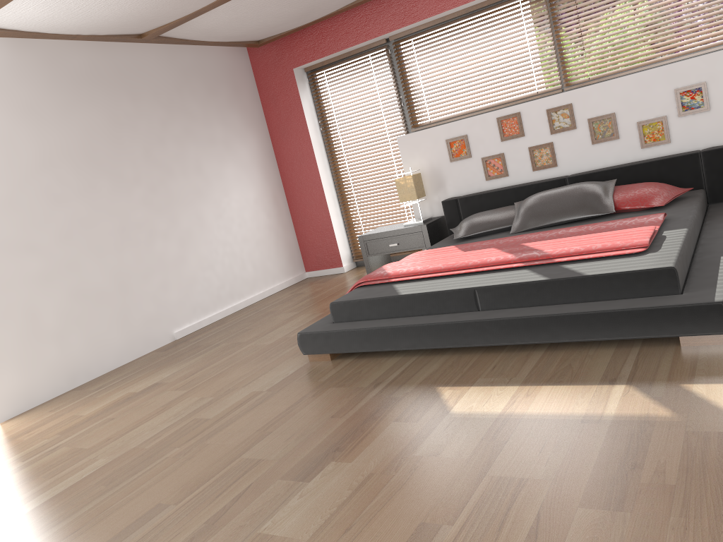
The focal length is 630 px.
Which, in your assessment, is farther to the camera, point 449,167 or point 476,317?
point 449,167

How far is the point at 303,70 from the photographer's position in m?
6.33

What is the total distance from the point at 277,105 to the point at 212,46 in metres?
0.83

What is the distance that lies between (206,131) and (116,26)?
5.17 feet

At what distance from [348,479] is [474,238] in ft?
9.15

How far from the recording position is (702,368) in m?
2.35

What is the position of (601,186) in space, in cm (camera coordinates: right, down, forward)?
(166, -58, 431)

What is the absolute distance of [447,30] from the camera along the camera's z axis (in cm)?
553

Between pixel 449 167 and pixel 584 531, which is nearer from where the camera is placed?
pixel 584 531

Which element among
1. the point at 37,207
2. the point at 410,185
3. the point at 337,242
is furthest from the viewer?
the point at 337,242

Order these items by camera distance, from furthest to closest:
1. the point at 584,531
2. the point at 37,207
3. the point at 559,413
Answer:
the point at 37,207, the point at 559,413, the point at 584,531

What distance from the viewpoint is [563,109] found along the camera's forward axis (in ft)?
16.0

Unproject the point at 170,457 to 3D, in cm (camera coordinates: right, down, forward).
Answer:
(-84, 83, 277)

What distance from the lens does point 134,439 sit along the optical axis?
311 centimetres

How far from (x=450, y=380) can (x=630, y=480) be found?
115cm

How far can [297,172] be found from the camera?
21.3 feet

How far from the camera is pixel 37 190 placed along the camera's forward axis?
4387 millimetres

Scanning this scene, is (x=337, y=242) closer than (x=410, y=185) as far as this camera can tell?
No

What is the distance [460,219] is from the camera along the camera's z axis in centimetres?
539

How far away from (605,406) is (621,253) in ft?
3.44

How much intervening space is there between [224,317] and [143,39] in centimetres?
241

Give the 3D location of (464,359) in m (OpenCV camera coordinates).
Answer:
(0.51, 0.44, 3.08)

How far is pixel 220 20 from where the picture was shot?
4.76m
